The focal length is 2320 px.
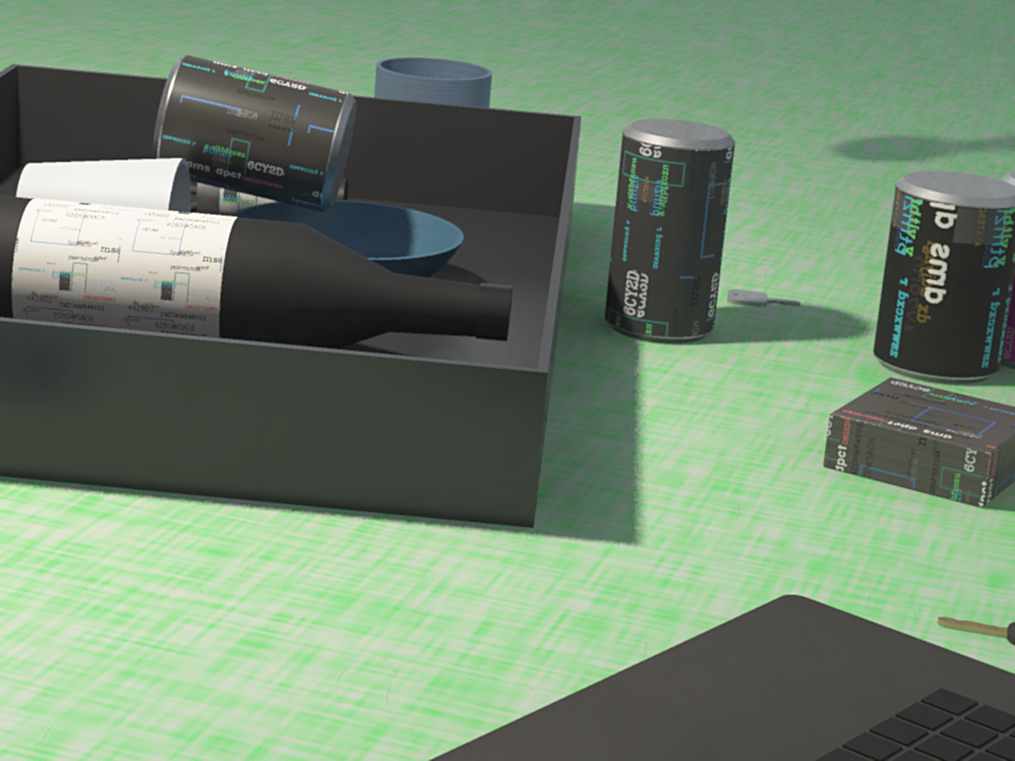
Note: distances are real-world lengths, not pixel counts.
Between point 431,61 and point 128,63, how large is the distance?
43.4 centimetres

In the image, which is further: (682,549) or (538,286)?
(538,286)

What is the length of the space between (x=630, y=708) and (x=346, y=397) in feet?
0.82

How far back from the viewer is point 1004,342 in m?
1.37

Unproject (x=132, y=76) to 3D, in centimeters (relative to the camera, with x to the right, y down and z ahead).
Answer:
(-26.2, -21.2, 161.4)

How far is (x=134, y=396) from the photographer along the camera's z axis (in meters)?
1.05

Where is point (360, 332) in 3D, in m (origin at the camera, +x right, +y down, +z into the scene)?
(-0.079, -0.026, 1.236)

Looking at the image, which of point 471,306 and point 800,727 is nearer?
point 800,727

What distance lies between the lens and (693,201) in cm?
133.4

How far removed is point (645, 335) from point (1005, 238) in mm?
213

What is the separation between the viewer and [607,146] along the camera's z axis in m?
1.89

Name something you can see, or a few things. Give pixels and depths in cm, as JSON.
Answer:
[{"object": "can", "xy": [256, 132], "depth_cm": 137.2}, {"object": "bottle", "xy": [220, 278], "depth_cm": 121.3}]

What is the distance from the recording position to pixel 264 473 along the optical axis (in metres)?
1.06

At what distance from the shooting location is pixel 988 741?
0.86 meters

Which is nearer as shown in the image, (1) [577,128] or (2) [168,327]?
(2) [168,327]

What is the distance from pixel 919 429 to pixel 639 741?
368mm

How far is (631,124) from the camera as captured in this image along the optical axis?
53.37 inches

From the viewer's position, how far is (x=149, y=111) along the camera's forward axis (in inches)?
63.82
